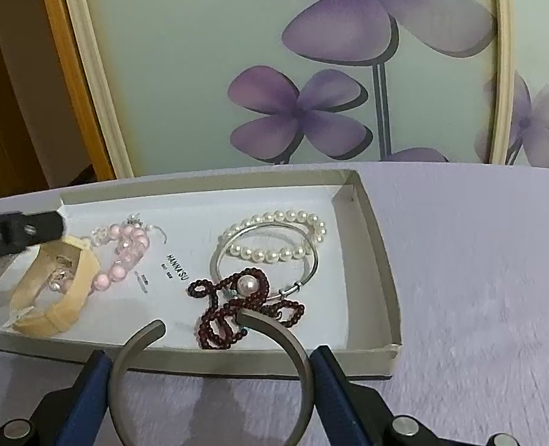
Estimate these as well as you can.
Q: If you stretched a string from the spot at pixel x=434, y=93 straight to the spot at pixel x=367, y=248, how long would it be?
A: 55.0 centimeters
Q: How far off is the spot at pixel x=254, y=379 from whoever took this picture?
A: 17.6 centimeters
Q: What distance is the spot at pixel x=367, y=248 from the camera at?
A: 24.8 centimeters
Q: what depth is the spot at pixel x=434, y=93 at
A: 64.9 centimeters
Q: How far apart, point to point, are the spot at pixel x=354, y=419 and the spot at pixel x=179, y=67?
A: 69.5 centimeters
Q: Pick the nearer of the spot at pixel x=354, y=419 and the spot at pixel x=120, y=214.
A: the spot at pixel x=354, y=419
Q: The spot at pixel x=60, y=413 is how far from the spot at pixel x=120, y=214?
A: 28.6 centimeters
